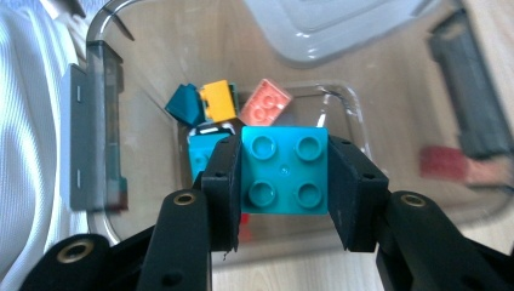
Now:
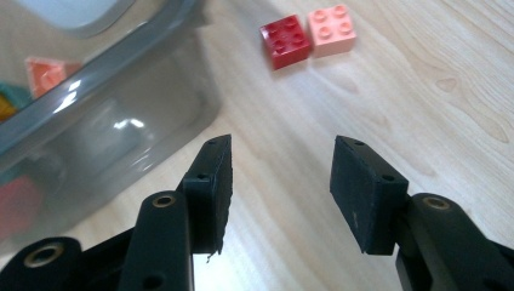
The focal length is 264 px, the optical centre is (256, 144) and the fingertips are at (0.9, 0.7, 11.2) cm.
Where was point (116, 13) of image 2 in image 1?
[334, 56]
